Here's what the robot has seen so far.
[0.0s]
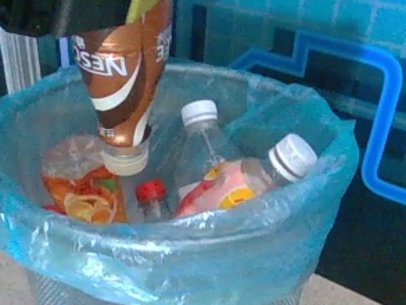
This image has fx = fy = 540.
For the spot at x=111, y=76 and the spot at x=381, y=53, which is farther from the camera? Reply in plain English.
the spot at x=381, y=53

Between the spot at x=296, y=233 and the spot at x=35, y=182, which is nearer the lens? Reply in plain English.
The spot at x=296, y=233 is nearer the lens.

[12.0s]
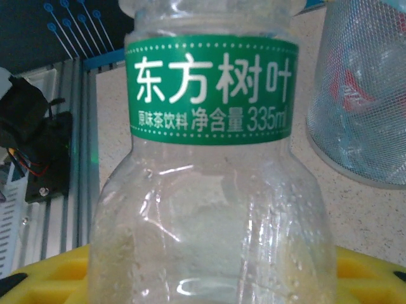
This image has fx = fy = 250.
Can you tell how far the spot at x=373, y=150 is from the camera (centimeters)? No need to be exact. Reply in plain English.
Estimated at 30 centimetres.

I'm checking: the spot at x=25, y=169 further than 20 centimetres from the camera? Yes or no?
Yes

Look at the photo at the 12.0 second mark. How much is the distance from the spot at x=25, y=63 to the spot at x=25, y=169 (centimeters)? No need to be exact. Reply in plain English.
About 35 centimetres.

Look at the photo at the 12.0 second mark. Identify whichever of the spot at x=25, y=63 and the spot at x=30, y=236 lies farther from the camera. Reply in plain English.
The farther one is the spot at x=25, y=63.

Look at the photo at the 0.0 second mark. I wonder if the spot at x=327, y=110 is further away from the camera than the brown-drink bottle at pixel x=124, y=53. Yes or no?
Yes

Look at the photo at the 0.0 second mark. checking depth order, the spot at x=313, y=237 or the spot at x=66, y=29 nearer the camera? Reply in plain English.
the spot at x=66, y=29

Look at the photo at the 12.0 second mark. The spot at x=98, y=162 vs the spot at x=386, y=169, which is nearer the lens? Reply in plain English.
the spot at x=386, y=169

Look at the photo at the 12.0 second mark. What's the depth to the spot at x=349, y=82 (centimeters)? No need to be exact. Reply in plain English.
Roughly 26 centimetres from the viewpoint.

